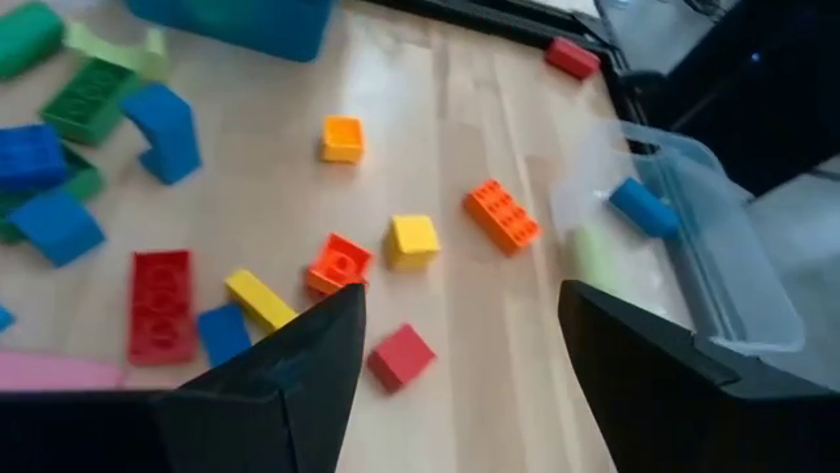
For my lab report, what is the width of the orange studded brick @ <500, 214>? In millimetres, please. -> roughly 38 millimetres
For my lab report, what is the width of the yellow cube @ <414, 237>? In millimetres, please. -> roughly 41 millimetres
For my lab report, what is the width of the red cube @ <399, 355>? In millimetres, please. -> roughly 41 millimetres
Checking: how far is the red cube @ <399, 355> from the red studded brick @ <162, 305>? In millimetres, please. -> roughly 144 millimetres
Say the depth of the red cube @ <399, 355>. In millimetres, please. -> roughly 265 millimetres
